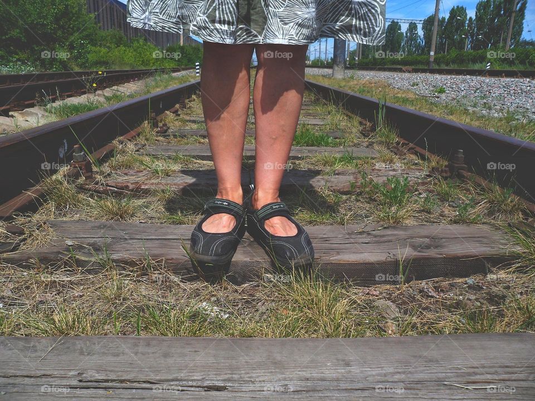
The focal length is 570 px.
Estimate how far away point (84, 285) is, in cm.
143.5
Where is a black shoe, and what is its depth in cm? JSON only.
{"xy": [217, 243], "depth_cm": 143.2}
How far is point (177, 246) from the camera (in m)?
1.52
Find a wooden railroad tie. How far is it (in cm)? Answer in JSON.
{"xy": [208, 180], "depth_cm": 208.7}
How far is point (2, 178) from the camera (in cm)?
169.6
